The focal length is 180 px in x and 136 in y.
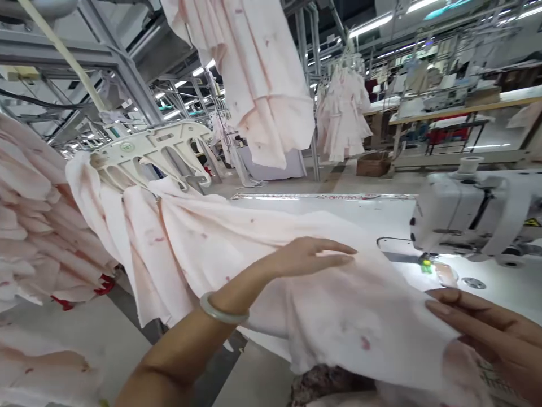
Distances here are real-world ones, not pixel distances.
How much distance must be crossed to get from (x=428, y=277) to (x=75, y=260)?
0.997 m

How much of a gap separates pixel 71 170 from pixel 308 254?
0.420 meters

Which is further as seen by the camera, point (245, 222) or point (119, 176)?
point (245, 222)

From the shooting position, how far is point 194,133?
0.255m

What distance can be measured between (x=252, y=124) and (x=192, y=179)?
1.572ft

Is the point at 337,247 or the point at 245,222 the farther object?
the point at 245,222

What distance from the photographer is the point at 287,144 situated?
25.21 inches

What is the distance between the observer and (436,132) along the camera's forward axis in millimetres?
2817

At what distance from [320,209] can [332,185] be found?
2.090m

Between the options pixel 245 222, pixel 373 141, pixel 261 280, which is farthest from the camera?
pixel 373 141

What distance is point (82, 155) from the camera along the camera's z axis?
23.0 cm

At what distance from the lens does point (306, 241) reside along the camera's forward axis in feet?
0.920

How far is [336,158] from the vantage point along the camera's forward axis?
2375mm

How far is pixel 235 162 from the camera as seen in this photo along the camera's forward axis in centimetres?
273.5

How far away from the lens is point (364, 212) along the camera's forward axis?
54.7 cm

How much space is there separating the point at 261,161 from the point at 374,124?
3.258m

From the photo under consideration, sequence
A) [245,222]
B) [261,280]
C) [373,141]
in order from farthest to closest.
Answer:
[373,141] → [245,222] → [261,280]

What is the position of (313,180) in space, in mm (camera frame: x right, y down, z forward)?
(600, -453, 2820)

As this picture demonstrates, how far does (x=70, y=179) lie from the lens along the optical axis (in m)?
0.237

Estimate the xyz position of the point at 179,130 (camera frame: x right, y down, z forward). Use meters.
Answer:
(-0.142, -0.149, 0.249)

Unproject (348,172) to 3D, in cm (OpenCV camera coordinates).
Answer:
(104.7, -58.6, 273.7)

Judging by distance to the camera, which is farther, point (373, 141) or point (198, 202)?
point (373, 141)

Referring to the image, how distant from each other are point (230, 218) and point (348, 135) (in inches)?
89.99
